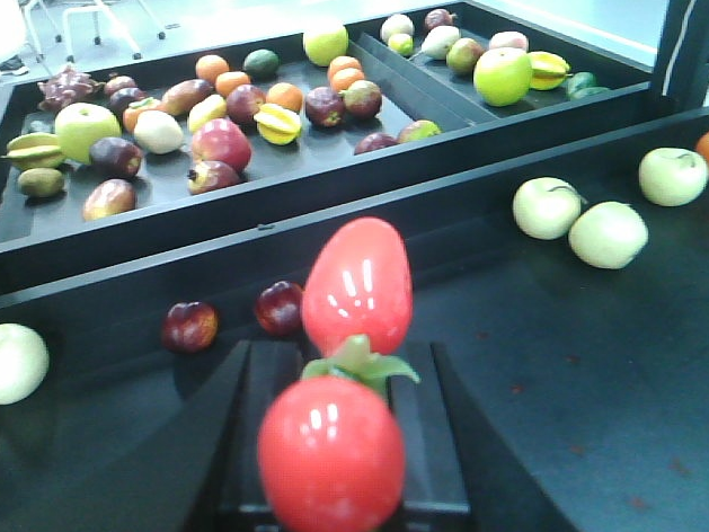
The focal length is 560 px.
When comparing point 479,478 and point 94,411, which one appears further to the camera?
point 94,411

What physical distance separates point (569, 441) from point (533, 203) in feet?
1.035

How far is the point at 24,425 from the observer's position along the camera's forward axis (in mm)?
583

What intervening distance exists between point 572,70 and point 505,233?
0.572 m

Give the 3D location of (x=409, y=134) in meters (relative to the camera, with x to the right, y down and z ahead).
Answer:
(0.089, -0.213, 0.891)

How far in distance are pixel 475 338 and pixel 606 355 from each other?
0.134 meters

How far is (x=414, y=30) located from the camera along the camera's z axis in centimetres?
145.7

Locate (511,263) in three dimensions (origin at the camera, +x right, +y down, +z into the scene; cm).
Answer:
(20.3, -0.4, 72.8)

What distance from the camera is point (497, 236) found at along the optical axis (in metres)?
0.775

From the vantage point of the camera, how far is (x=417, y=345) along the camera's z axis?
0.119 m

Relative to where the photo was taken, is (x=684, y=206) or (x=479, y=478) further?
(x=684, y=206)

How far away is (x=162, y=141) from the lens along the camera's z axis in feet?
3.322

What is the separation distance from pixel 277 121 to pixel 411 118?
268 mm

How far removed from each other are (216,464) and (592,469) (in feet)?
1.618

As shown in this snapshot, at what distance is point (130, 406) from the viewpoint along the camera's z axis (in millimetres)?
592

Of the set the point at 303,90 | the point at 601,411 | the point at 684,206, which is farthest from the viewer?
the point at 303,90

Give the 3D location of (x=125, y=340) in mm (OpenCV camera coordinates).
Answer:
(-275, 90, 668)

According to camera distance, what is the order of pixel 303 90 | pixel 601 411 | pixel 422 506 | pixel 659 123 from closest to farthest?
pixel 422 506 → pixel 601 411 → pixel 659 123 → pixel 303 90

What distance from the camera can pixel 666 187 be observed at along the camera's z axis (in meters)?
0.758

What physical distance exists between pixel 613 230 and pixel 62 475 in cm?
64.1

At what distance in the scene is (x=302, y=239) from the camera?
723 mm

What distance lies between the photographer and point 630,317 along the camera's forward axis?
2.086ft

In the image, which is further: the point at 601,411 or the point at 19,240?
the point at 19,240
